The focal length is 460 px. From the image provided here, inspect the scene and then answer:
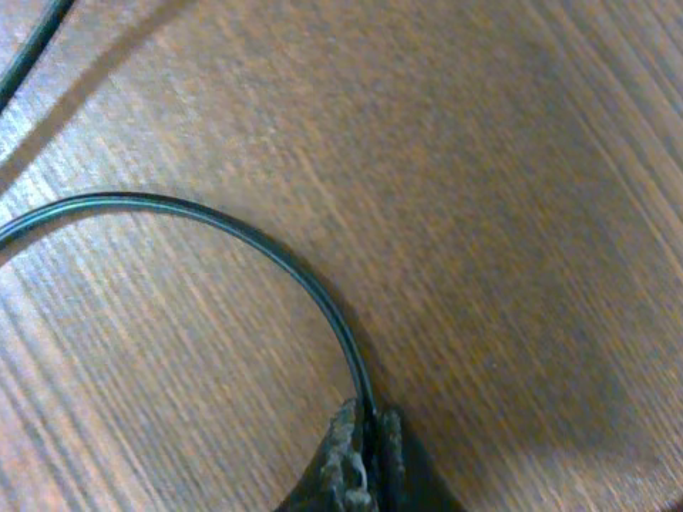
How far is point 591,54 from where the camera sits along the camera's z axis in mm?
108

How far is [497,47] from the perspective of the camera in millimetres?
109

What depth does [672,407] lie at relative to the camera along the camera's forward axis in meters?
0.098

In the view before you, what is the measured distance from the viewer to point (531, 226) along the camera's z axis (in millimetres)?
104

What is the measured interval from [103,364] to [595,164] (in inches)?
4.75

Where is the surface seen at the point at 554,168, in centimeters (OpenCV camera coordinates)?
(5.0, -2.1, 10.5)

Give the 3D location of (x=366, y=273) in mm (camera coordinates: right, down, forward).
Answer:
(6, 4, 104)

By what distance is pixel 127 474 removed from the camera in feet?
0.331

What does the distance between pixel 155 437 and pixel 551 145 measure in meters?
0.111

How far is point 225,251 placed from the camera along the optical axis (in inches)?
4.16

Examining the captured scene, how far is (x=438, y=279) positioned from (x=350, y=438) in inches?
1.69

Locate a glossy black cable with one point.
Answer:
[140,202]

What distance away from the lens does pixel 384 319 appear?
103 millimetres

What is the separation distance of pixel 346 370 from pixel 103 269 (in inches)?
2.30

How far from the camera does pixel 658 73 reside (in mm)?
107
